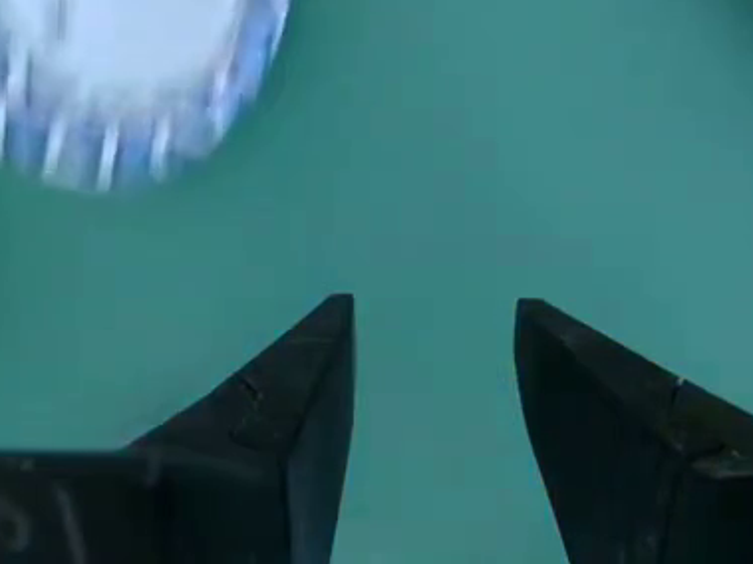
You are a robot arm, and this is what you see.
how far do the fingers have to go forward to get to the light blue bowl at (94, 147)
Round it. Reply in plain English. 20 cm ahead.
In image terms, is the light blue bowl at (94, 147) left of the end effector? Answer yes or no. Yes.
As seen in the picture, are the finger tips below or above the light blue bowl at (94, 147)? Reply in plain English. The finger tips appear below the light blue bowl at (94, 147) in the picture.
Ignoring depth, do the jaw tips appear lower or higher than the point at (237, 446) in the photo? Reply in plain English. The jaw tips are higher in the photo.
